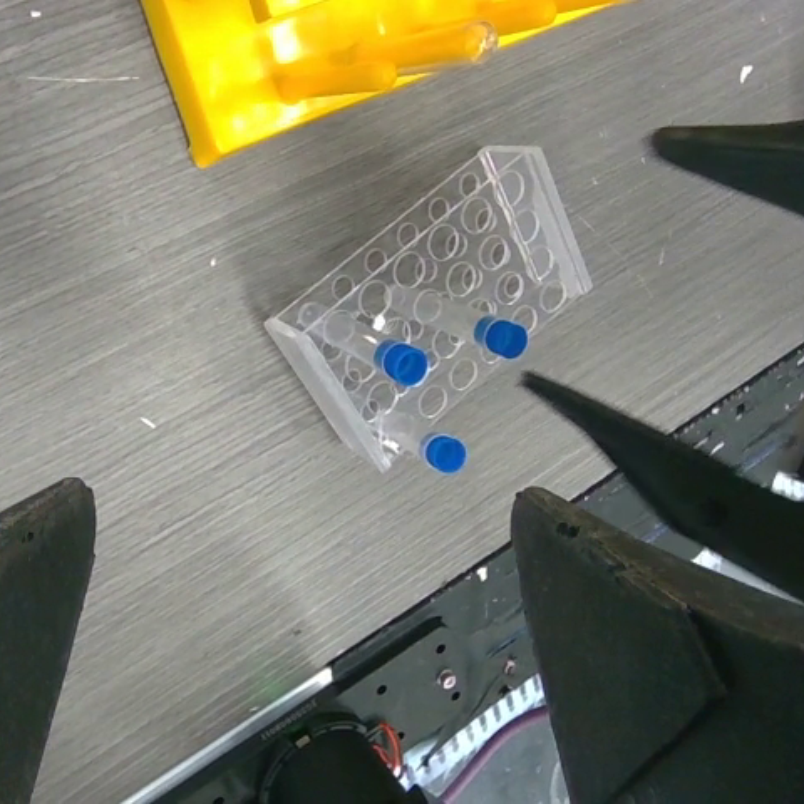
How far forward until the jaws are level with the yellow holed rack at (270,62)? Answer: 178 millimetres
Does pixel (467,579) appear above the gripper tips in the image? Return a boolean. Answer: False
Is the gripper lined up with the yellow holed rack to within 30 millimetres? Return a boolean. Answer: True
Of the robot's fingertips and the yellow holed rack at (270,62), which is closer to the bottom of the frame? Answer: The robot's fingertips
